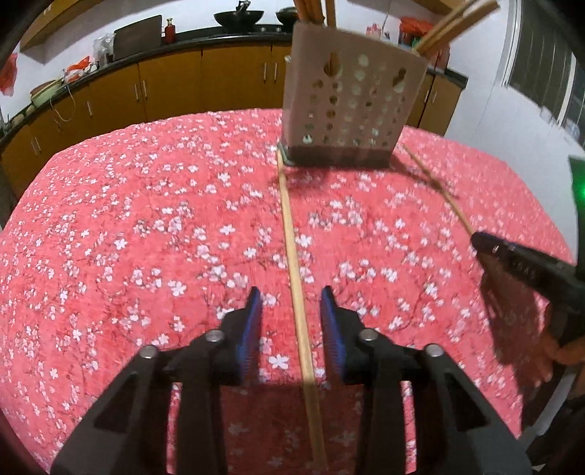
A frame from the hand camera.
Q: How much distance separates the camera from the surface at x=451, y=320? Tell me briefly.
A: The surface at x=451, y=320 sits 12.9 centimetres from the camera.
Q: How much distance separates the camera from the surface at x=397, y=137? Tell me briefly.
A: The surface at x=397, y=137 sits 21.3 centimetres from the camera.
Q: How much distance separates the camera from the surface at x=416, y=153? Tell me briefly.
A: The surface at x=416, y=153 sits 28.9 centimetres from the camera.
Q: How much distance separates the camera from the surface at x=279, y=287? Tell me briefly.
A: The surface at x=279, y=287 sits 13.8 centimetres from the camera.
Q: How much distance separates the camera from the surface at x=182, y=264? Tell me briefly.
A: The surface at x=182, y=264 sits 14.0 centimetres from the camera.
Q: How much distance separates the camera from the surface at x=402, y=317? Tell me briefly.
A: The surface at x=402, y=317 sits 13.0 centimetres from the camera.
